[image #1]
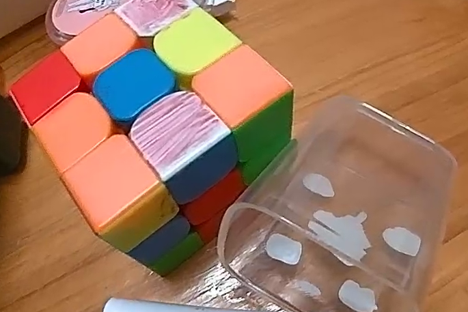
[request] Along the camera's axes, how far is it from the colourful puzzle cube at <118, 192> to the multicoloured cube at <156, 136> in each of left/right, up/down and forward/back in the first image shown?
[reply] Right 0.8 centimetres, then up 1.2 centimetres, then forward 0.2 centimetres.
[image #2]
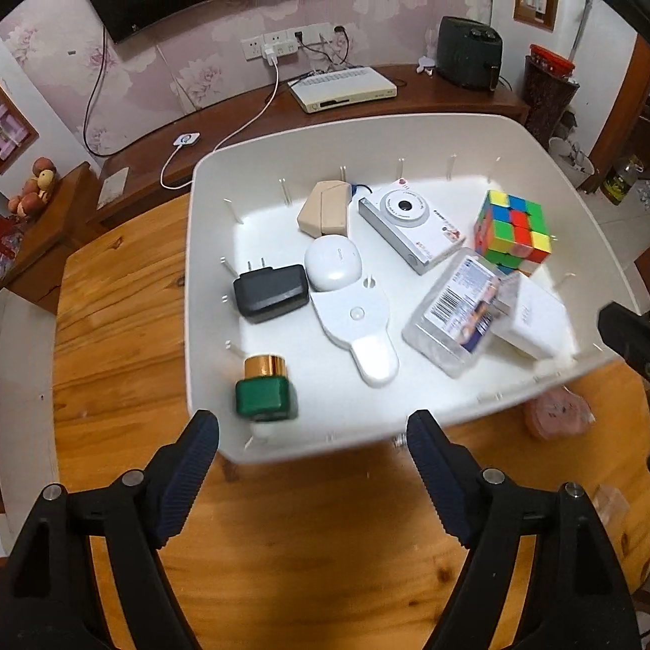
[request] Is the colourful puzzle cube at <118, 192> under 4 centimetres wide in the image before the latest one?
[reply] Yes.
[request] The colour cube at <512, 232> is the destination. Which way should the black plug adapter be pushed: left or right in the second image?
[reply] Right.
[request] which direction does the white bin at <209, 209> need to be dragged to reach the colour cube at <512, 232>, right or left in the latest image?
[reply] Right.
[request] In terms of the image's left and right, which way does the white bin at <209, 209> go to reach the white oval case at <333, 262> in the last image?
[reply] Right.
